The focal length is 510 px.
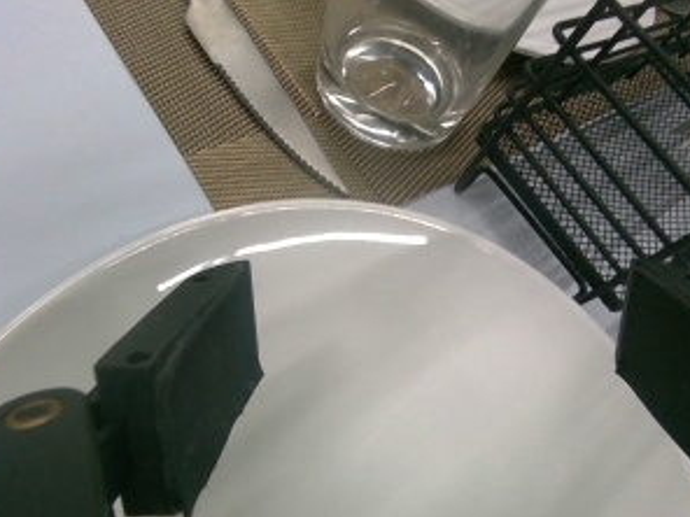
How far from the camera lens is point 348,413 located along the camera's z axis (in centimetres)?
15.0

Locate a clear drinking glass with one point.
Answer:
[409, 52]

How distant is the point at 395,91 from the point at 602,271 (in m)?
0.097

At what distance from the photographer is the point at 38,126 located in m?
0.171

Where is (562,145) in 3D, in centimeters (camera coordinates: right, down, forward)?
(10.2, -5.3, 22.9)

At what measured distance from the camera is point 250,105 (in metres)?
0.192

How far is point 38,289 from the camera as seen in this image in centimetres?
14.8

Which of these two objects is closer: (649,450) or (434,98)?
(649,450)

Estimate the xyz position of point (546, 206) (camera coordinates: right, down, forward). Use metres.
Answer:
(0.069, -0.018, 0.167)

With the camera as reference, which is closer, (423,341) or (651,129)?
(423,341)

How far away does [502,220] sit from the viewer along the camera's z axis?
20.1cm

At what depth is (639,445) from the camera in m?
0.149

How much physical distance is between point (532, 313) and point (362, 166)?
0.084 metres

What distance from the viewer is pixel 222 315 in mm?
84

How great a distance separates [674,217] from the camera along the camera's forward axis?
0.225 meters

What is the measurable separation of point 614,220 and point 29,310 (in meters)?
0.160

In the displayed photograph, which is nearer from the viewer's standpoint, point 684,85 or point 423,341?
point 684,85

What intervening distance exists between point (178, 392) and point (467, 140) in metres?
0.180
